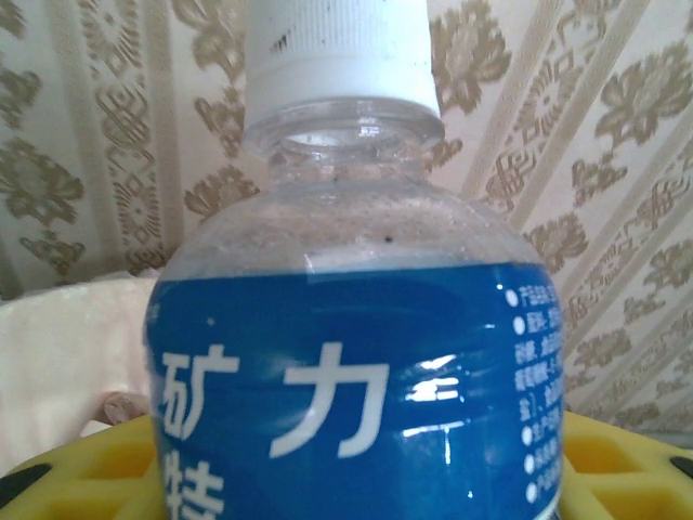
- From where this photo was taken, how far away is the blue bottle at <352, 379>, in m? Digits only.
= 0.051
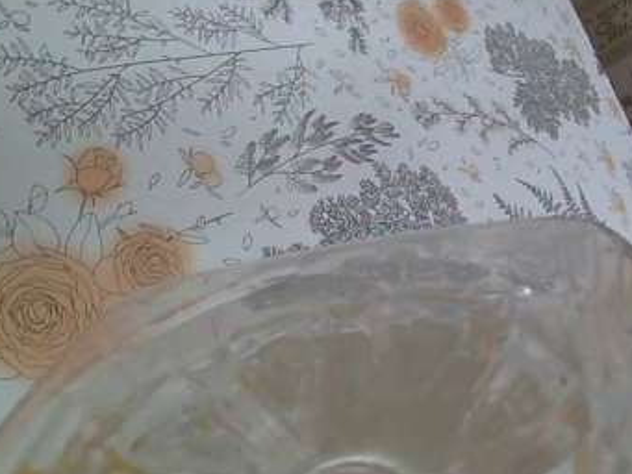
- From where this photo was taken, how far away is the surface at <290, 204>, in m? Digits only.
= 0.325
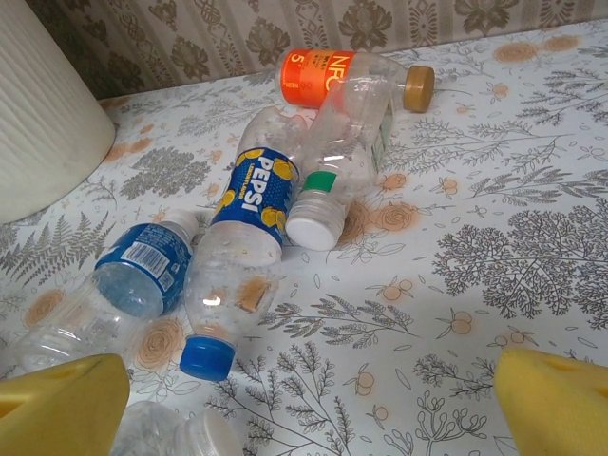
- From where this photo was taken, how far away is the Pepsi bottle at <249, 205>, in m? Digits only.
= 0.262
